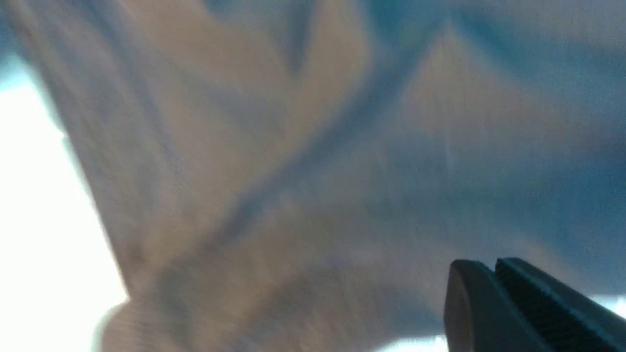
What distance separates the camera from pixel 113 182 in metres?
0.20

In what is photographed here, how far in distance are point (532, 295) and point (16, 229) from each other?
8.44 inches

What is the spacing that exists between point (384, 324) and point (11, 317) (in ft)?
0.59

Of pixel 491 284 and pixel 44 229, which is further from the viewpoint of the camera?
pixel 44 229

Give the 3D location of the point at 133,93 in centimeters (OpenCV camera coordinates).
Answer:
(-8.2, -4.0, 20.0)

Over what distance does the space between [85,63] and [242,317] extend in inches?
5.44

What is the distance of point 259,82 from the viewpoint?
0.668 ft

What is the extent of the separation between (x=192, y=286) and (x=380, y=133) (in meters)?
0.12

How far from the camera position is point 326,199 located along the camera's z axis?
214 mm

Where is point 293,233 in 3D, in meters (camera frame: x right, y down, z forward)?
(-0.010, 0.025, 0.215)

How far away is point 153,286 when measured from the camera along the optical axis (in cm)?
21.3

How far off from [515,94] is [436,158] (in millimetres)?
48

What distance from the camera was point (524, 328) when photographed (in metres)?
0.09

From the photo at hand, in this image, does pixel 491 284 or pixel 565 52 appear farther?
pixel 565 52

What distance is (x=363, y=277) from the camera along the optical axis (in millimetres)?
220

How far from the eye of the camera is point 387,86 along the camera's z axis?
20.7cm

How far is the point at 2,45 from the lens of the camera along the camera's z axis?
0.634ft

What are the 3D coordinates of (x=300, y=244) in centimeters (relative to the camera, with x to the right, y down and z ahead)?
(-0.7, 3.1, 21.6)

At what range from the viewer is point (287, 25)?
0.657 ft

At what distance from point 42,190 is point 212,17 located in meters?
0.11

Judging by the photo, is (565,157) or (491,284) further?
(565,157)
